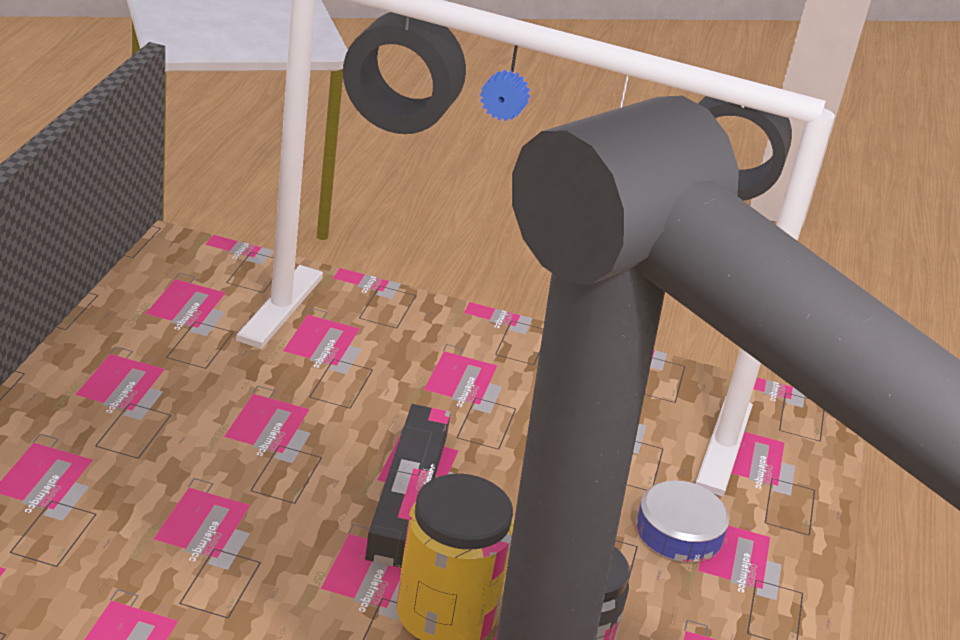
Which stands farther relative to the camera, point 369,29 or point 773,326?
point 369,29

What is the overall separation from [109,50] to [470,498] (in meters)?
3.186

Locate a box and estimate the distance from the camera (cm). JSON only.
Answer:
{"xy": [406, 482], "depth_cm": 139.0}

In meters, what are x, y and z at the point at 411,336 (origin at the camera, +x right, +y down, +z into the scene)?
(-0.076, 0.018, 1.648)

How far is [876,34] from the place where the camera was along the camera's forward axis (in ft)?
16.467

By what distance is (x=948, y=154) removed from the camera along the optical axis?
14.134 feet

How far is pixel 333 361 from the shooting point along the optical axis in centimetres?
159.0

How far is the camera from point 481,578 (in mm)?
1226

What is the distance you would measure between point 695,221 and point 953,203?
3436 mm

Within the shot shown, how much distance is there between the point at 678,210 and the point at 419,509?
0.472 metres

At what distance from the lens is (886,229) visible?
387.5cm

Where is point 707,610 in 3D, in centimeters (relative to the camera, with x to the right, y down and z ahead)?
(20.7, 26.4, 135.3)

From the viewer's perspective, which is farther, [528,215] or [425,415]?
[425,415]

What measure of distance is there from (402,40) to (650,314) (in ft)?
2.091

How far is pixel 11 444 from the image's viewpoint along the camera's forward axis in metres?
1.410

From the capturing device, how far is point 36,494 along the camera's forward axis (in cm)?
135.9

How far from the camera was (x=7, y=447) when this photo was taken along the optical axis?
1.406m

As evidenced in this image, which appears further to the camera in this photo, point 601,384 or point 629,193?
point 601,384

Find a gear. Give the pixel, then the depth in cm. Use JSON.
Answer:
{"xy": [505, 95], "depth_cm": 140.7}
